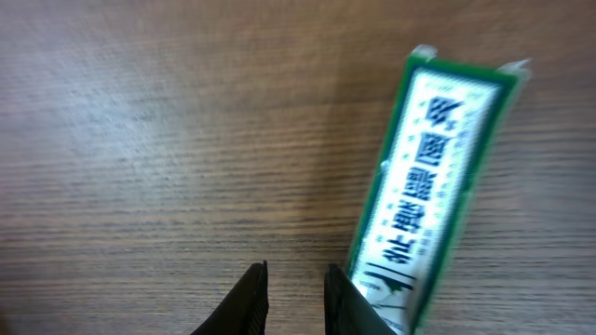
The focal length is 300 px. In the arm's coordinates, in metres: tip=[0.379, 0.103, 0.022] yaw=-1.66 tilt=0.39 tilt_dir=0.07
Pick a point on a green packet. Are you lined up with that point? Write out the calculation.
Green packet: at (456, 96)
Where the gripper would land: (299, 246)
Error right in the picture ≈ 0.048 m
Error up in the picture ≈ 0.057 m
Picture right, in the arm's axes = (cos(yaw), sin(yaw)) = (cos(-1.66), sin(-1.66)) = (-0.089, -0.996)
Picture up, in the arm's axes = (-sin(yaw), cos(yaw)) = (0.996, -0.089)
Move = error right * picture right + error up * picture up = 0.048 * (-0.089, -0.996) + 0.057 * (0.996, -0.089) = (0.053, -0.053) m
New position = tip + move = (0.379, 0.103) + (0.053, -0.053) = (0.432, 0.050) m
Length of the move = sqrt(0.053^2 + (-0.053)^2) = 0.075 m
Lined up (within 0.02 m)? 0.075 >= 0.02, so no
